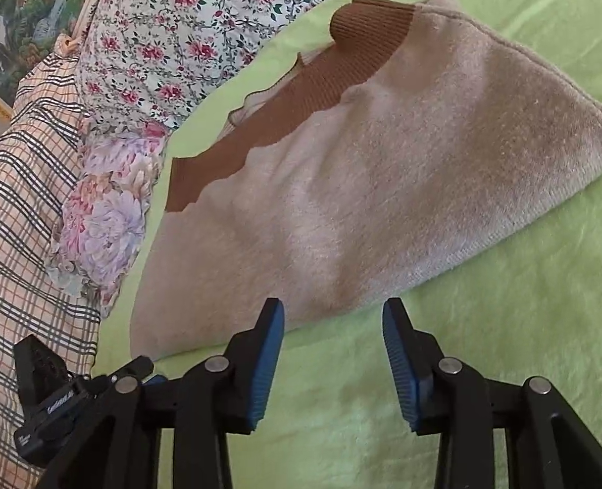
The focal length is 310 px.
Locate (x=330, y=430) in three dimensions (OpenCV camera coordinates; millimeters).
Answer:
(13, 98, 143)

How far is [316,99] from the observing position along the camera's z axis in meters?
0.27

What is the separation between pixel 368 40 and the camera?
23.3cm

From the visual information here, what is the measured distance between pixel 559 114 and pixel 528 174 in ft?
0.13

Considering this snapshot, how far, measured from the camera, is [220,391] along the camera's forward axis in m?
0.07

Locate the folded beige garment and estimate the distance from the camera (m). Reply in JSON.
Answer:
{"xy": [386, 156], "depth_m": 0.182}

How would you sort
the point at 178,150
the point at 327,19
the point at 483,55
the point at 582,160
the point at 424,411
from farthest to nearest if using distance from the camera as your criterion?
the point at 178,150 → the point at 327,19 → the point at 483,55 → the point at 582,160 → the point at 424,411

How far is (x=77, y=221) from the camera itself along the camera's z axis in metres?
0.56

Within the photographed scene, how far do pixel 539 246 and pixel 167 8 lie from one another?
556 mm

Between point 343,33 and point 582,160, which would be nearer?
point 582,160

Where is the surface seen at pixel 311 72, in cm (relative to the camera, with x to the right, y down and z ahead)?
(0.8, -18.0, 29.5)

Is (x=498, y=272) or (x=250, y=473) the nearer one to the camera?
(x=498, y=272)

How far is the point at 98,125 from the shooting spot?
61.6 cm

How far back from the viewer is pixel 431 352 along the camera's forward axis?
0.08 m

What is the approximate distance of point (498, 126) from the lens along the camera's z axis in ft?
0.43

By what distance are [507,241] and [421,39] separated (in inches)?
6.91

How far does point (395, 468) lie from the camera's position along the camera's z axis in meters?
0.11

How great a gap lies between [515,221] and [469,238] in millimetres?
23
